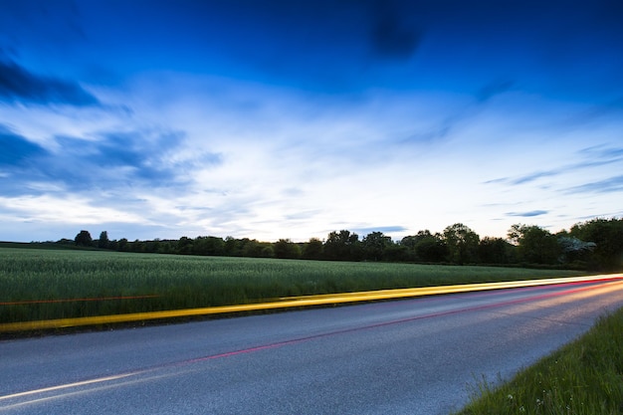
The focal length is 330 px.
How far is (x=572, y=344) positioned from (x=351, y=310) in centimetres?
614

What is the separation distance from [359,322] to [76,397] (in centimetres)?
617

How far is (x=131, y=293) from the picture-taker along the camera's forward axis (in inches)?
385

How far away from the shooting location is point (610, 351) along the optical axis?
194 inches

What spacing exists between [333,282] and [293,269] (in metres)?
8.96

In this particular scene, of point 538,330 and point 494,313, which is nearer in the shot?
point 538,330

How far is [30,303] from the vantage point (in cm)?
788

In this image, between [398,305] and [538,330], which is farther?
[398,305]

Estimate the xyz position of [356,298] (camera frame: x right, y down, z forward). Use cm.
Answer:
(172, 345, 1268)

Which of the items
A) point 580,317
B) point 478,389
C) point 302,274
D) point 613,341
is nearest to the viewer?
point 478,389

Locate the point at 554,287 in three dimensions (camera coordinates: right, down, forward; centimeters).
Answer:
(1619, 530, 2217)

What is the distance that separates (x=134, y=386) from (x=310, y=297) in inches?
342

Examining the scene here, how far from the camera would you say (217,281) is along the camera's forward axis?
42.3 feet

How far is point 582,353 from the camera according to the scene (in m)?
4.88

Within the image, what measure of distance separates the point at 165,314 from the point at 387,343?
5.50 meters

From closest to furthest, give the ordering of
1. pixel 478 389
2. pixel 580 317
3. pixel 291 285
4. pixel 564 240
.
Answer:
pixel 478 389, pixel 580 317, pixel 291 285, pixel 564 240

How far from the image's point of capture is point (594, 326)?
7.09 meters

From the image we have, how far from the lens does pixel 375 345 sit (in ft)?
20.9

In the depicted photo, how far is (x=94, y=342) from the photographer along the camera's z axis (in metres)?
6.33

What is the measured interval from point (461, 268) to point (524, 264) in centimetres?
3656

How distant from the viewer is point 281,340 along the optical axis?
257 inches

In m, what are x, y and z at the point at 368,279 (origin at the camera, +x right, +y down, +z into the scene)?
(3.08, 3.85, 17.91)
